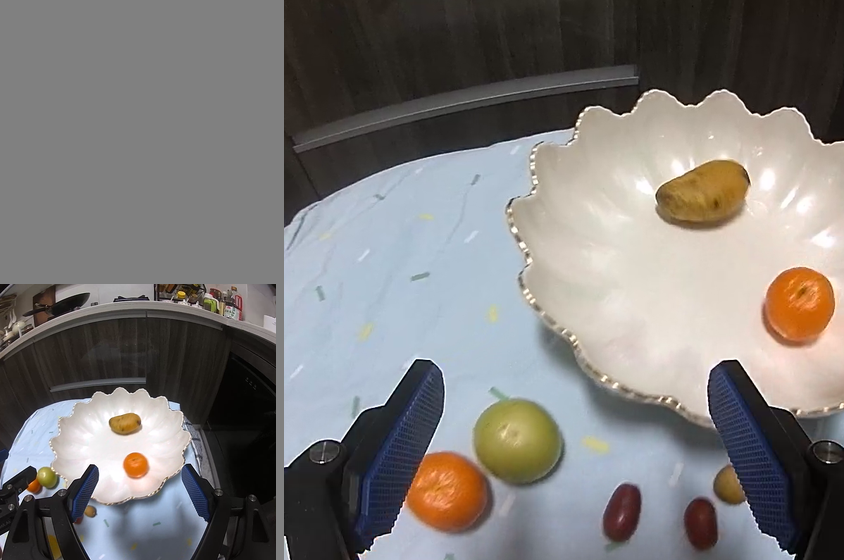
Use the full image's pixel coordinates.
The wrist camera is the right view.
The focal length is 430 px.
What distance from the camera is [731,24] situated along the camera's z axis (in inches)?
22.10

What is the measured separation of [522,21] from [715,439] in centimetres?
56.2

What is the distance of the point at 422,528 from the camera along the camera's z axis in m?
0.209

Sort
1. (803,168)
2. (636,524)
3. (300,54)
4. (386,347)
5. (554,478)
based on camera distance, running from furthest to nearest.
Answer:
(300,54) → (803,168) → (386,347) → (554,478) → (636,524)

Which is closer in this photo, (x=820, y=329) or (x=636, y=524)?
(x=636, y=524)

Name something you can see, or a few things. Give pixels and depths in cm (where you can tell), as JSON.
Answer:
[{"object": "white scalloped bowl", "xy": [631, 296], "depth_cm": 29.2}, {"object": "green fruit", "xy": [518, 440], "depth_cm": 20.6}, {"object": "brown oval fruit", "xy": [702, 192], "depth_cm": 30.2}, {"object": "orange", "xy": [800, 304], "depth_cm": 23.9}, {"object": "light blue cloth", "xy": [370, 282], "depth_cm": 31.9}, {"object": "small tan fruit", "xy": [727, 483]}]

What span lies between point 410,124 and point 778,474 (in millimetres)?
681

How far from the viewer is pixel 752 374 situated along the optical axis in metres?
0.244

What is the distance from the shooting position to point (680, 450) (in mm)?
231

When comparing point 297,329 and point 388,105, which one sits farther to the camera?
point 388,105

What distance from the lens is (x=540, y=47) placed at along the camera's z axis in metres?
0.564

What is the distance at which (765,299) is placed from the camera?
0.867ft

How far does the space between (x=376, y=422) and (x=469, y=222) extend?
0.924 ft

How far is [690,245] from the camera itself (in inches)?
12.32

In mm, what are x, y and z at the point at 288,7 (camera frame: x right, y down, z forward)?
(-389, -368, 421)

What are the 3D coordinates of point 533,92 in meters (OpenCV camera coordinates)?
(-0.048, -0.285, 0.616)

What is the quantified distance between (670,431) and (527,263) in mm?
129

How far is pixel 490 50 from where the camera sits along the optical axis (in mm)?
554
